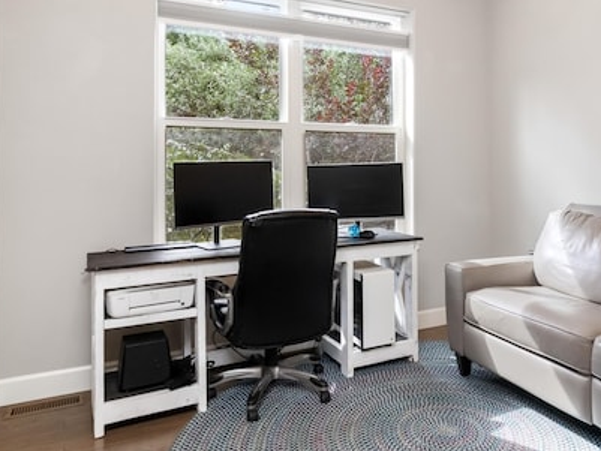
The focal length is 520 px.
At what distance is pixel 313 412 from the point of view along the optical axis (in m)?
2.60

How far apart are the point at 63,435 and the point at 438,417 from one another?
5.64ft

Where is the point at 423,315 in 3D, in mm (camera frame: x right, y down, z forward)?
(925, 667, 3821)

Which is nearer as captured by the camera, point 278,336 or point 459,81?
point 278,336

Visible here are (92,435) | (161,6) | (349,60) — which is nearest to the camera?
(92,435)

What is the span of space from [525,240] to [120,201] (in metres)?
2.71

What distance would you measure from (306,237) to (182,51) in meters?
1.50

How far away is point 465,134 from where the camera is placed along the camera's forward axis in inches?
151

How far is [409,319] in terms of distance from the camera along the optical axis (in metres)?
3.21

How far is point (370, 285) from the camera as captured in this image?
9.90 ft

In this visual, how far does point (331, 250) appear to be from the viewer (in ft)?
8.58

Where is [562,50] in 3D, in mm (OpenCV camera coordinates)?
(1759, -1176, 3213)

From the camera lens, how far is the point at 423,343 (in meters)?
3.51

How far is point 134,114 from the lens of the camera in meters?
3.01

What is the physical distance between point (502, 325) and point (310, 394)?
106 cm

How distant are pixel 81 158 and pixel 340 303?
5.37ft

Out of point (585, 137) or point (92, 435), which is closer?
point (92, 435)

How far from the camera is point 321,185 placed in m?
3.19

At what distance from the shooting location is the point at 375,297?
3.05 m

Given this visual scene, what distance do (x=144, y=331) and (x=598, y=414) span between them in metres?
2.21

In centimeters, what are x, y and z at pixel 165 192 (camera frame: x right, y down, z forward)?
(-77, -20, 312)

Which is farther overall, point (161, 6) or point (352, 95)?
point (352, 95)

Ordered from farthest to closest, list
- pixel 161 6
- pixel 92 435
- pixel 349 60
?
1. pixel 349 60
2. pixel 161 6
3. pixel 92 435
